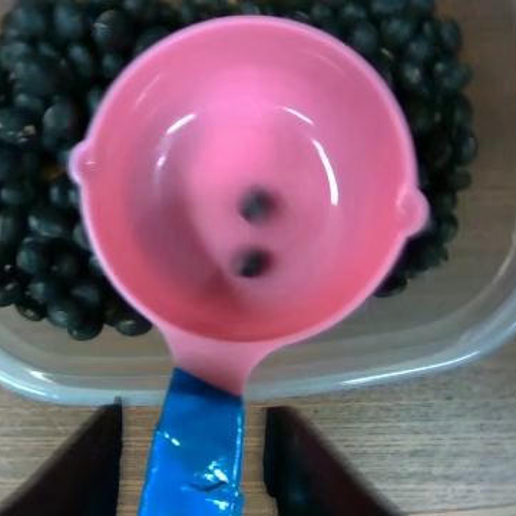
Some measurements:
Depth of the pink scoop from the viewer, in cm?
10.8

How far left/right must the TCP travel to sit in line with the pink scoop, in cm? Positive means left.
-1.1

Is the target, the bowl at [413, 334], left or right of where the fingers are?
right

How far should the fingers shift up or down, in the wrist frame, to be in line with the pink scoop, in cm? Use signs: + is up.
+5.8

In gripper-forward terms, how far away is the bowl at [413, 334] from the tips, in cm?
2.7

